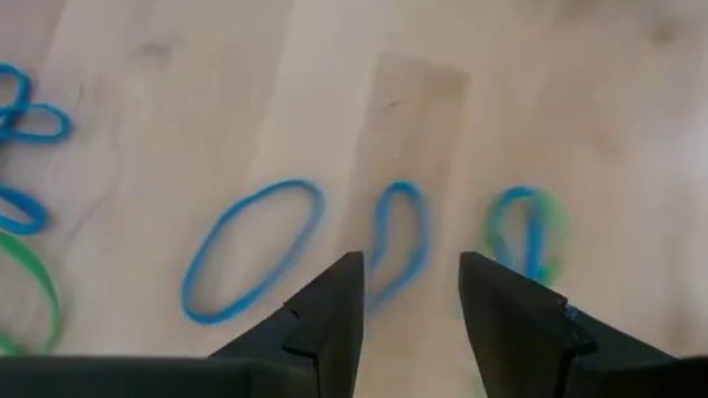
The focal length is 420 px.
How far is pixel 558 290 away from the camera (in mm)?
207

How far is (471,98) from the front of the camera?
214 mm

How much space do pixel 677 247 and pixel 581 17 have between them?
0.14 m

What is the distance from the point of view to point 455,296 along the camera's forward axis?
0.650ft

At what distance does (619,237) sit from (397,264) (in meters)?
0.12

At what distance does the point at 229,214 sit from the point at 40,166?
0.08 meters

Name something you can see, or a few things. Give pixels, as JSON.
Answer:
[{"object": "slim blue band", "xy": [398, 242]}]

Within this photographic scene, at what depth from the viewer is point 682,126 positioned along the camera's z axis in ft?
0.76

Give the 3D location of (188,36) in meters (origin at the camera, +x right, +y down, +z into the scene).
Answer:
(-0.076, -0.075, 0.197)

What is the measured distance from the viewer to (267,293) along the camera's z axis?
7.31 inches

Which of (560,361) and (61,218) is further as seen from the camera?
(61,218)

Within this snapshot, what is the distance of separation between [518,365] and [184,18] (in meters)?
0.20

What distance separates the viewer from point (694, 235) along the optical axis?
224 mm

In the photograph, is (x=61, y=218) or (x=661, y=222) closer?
(x=61, y=218)

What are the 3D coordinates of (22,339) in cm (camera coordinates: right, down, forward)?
(-13.1, 5.6, 17.0)

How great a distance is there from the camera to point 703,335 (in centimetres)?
21.6

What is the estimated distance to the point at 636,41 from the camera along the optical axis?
0.24m

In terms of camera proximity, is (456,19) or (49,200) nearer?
(49,200)
